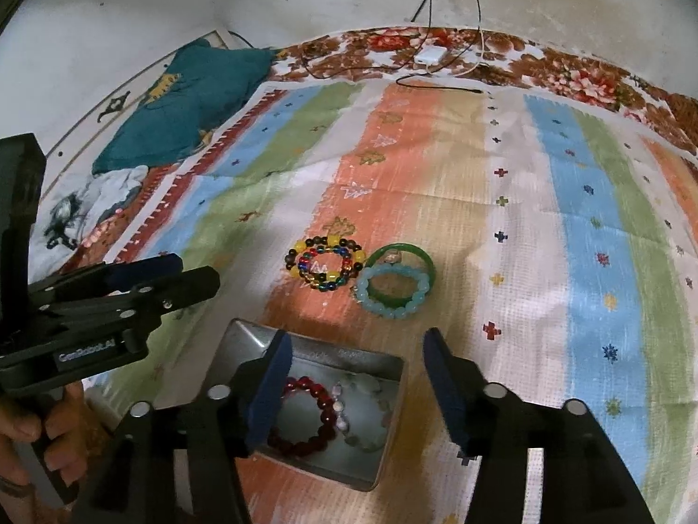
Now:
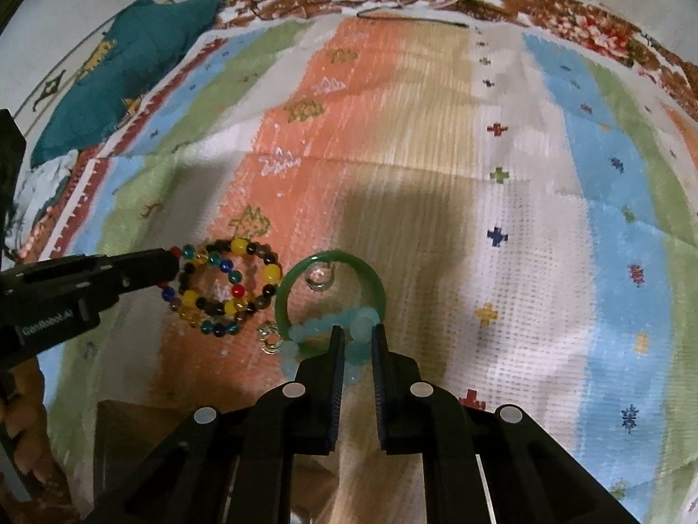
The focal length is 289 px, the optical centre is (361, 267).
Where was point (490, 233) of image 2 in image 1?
[496, 235]
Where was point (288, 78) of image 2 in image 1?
[352, 132]
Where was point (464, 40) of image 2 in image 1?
[479, 105]
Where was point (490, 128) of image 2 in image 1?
[496, 172]
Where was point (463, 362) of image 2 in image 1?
[484, 306]
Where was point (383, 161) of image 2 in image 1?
[428, 193]
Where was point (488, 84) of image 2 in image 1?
[496, 140]
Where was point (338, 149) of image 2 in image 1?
[397, 185]
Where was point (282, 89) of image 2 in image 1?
[349, 140]
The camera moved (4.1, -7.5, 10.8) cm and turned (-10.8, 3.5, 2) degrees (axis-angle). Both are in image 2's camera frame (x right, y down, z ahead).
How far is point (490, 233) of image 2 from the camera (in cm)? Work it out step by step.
Same point in image 1: (496, 235)
Lens distortion: too large to triangulate
Depth by eye ≈ 18.9 cm
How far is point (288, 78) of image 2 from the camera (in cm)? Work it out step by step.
Same point in image 1: (352, 132)
Lens distortion: too large to triangulate
Depth by eye ≈ 30.7 cm
